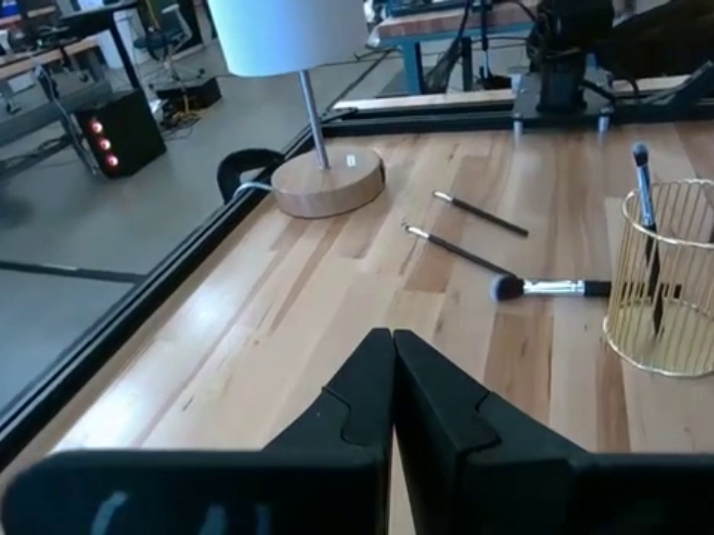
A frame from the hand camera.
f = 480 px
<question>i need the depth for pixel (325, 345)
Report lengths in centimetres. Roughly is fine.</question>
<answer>approximately 39 cm</answer>
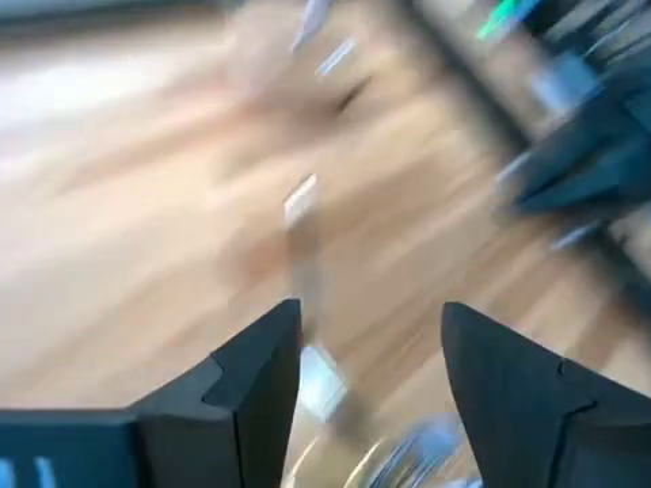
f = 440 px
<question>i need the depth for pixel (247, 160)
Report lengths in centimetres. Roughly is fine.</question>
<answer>approximately 39 cm</answer>
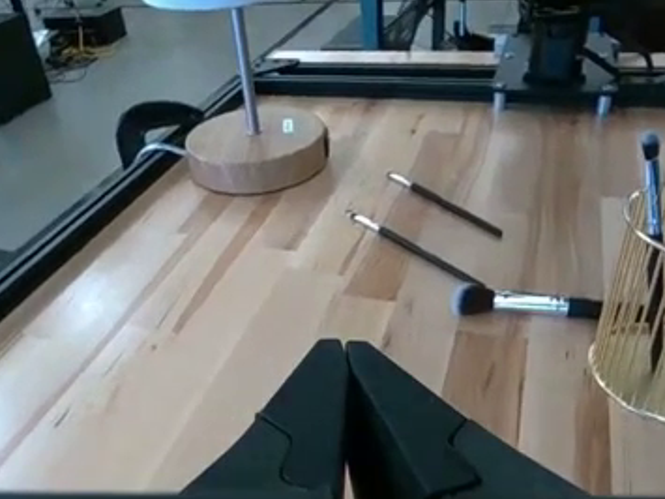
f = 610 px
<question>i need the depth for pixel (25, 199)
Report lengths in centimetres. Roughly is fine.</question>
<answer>approximately 248 cm</answer>
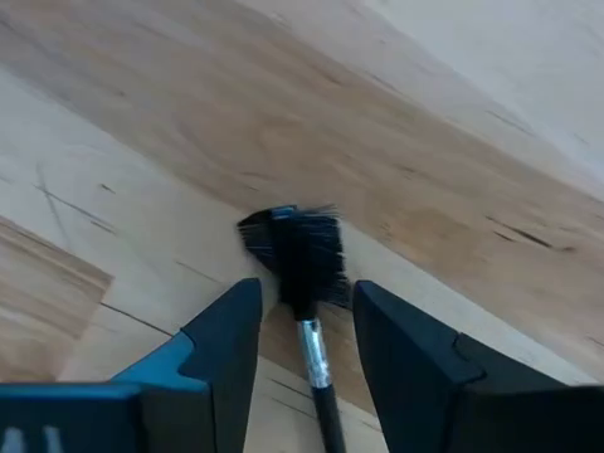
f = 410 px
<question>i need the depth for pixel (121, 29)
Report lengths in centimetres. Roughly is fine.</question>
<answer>approximately 9 cm</answer>
